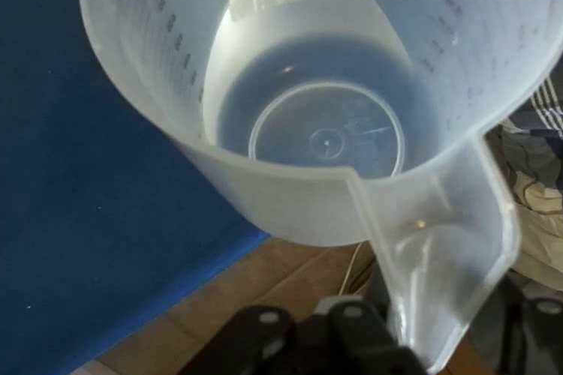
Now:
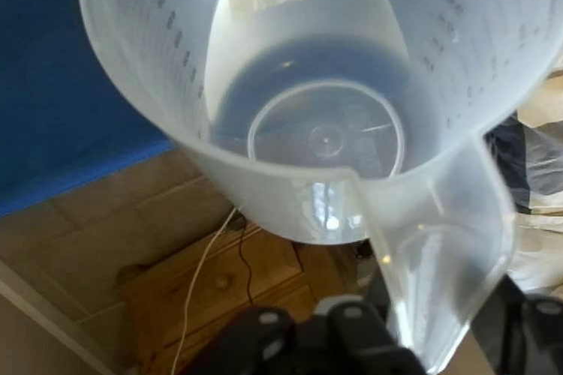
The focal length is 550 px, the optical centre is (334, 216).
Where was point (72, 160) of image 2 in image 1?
[203, 254]
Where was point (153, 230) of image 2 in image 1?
hidden
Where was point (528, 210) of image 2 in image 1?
out of view
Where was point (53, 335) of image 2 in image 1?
out of view
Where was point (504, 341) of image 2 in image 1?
on the gripper
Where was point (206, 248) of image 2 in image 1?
hidden
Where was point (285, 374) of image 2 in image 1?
on the gripper
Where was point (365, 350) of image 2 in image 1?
on the gripper
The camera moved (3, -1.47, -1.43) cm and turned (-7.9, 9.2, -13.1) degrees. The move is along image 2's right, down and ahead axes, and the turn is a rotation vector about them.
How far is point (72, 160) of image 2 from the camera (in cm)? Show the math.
In image 1: (203, 254)
Lens distortion: small
Without the rotation = (203, 254) rotated by (7.9, -9.2, 13.1) degrees = (108, 136)
Parallax in x = 108 - 72 = 36 px
Pixels from centre = 108 - 334 = -226 px
Depth = (focal length * move right - pixels from centre * move ahead) / parallax = (550 * 3 - (-226) * (-1.43)) / 36 = (1650 - 323.18) / 36 = 1326.82 / 36 = 36.9 cm
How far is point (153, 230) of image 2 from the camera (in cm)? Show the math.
In image 1: hidden, so can't triangulate
Depth ≈ 165.3 cm
